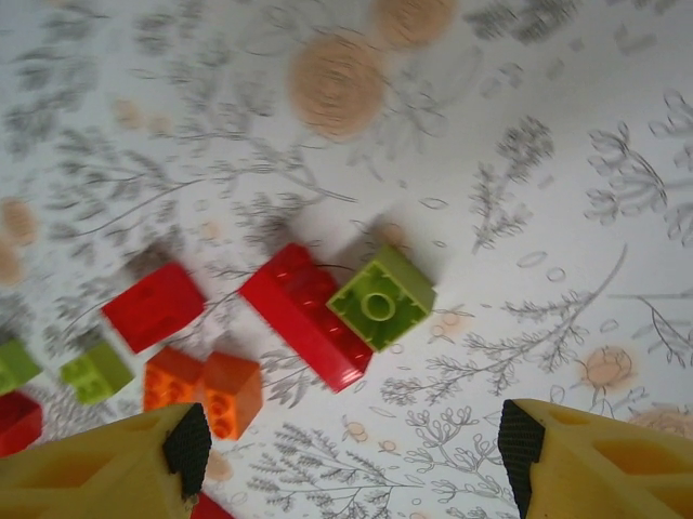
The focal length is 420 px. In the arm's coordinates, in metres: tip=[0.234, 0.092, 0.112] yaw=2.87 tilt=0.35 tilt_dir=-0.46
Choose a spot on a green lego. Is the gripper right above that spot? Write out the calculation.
Green lego: at (388, 297)
Where the gripper would land: (431, 259)
Gap right in the picture: about -0.014 m
Gap up in the picture: about -0.010 m
Picture right, in the arm's axes = (cos(yaw), sin(yaw)) = (cos(2.87), sin(2.87)) = (-0.963, 0.268)
Picture up, in the arm's axes = (-sin(yaw), cos(yaw)) = (-0.268, -0.963)
Move = gap right * picture right + gap up * picture up = -0.014 * (-0.963, 0.268) + (-0.010) * (-0.268, -0.963) = (0.016, 0.006) m
Target = tip + move = (0.234, 0.092) + (0.016, 0.006) = (0.250, 0.098) m
Distance to move = sqrt(0.016^2 + 0.006^2) = 0.017 m
Lined up (within 0.02 m)? 0.017 < 0.02, so yes
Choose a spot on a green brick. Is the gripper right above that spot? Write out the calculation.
Green brick: at (17, 367)
Where the gripper would land: (431, 259)
Gap right in the picture: about -0.283 m
Gap up in the picture: about -0.108 m
Picture right, in the arm's axes = (cos(yaw), sin(yaw)) = (cos(2.87), sin(2.87)) = (-0.963, 0.268)
Picture up, in the arm's axes = (-sin(yaw), cos(yaw)) = (-0.268, -0.963)
Move = gap right * picture right + gap up * picture up = -0.283 * (-0.963, 0.268) + (-0.108) * (-0.268, -0.963) = (0.301, 0.028) m
Target = tip + move = (0.234, 0.092) + (0.301, 0.028) = (0.535, 0.120) m
Distance to move = sqrt(0.301^2 + 0.028^2) = 0.302 m
Lined up (within 0.02 m)? 0.302 >= 0.02, so no
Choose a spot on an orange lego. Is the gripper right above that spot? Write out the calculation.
Orange lego: at (232, 378)
Where the gripper would land: (431, 259)
Gap right in the picture: about -0.099 m
Gap up in the picture: about -0.073 m
Picture right, in the arm's axes = (cos(yaw), sin(yaw)) = (cos(2.87), sin(2.87)) = (-0.963, 0.268)
Picture up, in the arm's axes = (-sin(yaw), cos(yaw)) = (-0.268, -0.963)
Move = gap right * picture right + gap up * picture up = -0.099 * (-0.963, 0.268) + (-0.073) * (-0.268, -0.963) = (0.115, 0.044) m
Target = tip + move = (0.234, 0.092) + (0.115, 0.044) = (0.349, 0.136) m
Distance to move = sqrt(0.115^2 + 0.044^2) = 0.123 m
Lined up (within 0.02 m)? 0.123 >= 0.02, so no
